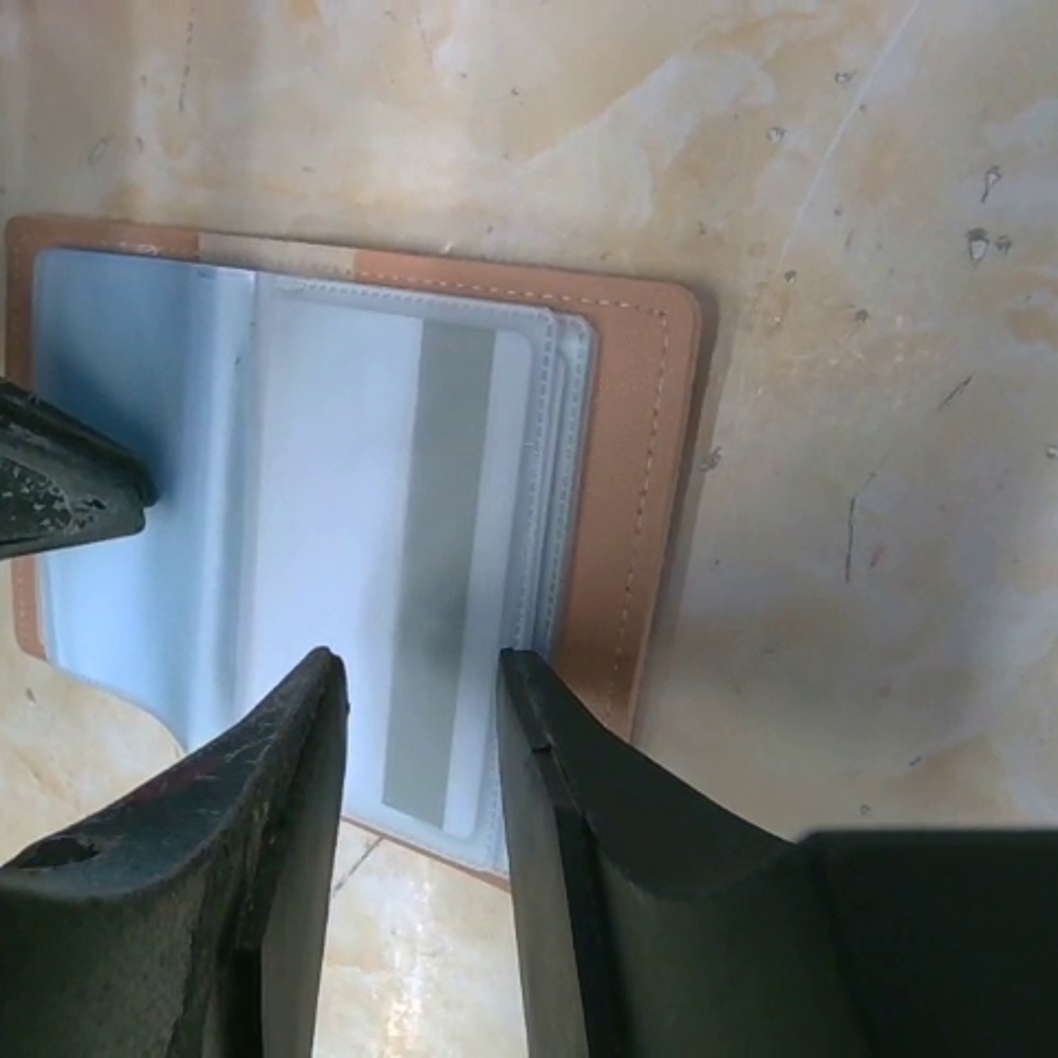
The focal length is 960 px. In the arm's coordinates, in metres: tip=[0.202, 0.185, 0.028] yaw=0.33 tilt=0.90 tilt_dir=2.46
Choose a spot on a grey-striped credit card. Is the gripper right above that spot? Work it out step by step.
Grey-striped credit card: at (448, 508)
Where the gripper would land: (481, 644)
Gap right in the image ≈ -0.006 m
Gap up in the image ≈ 0.023 m
Image right, in the arm's axes = (cos(yaw), sin(yaw)) = (cos(0.33), sin(0.33)) = (0.946, 0.324)
Image up, in the arm's axes = (-sin(yaw), cos(yaw)) = (-0.324, 0.946)
Move = gap right · image right + gap up · image up = -0.006 · (0.946, 0.324) + 0.023 · (-0.324, 0.946) = (-0.013, 0.020) m
New position = tip + move = (0.202, 0.185) + (-0.013, 0.020) = (0.189, 0.205) m
Length of the move = √((-0.013)² + 0.020²) = 0.024 m
Lined up (within 0.02 m)? 0.024 ≥ 0.02, so no
